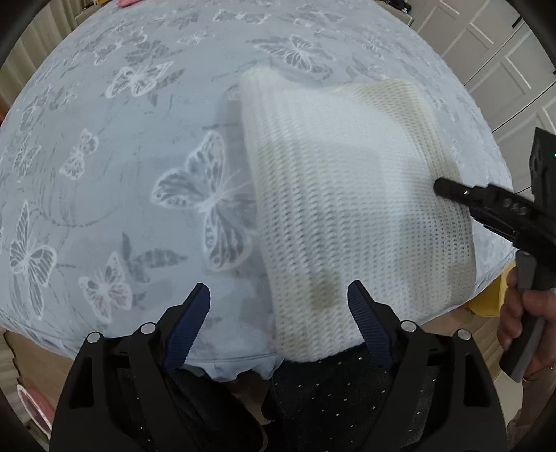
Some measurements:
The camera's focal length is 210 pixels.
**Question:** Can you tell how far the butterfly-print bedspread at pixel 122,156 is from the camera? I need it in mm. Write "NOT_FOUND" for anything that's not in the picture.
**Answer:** Around 187 mm

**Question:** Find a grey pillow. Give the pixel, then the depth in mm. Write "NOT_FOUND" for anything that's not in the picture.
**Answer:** NOT_FOUND

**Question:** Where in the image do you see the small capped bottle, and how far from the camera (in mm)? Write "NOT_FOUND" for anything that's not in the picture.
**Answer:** NOT_FOUND

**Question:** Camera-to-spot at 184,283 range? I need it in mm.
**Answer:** Around 170 mm

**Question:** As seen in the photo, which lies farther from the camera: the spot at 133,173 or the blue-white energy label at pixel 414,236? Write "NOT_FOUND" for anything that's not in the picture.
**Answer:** NOT_FOUND

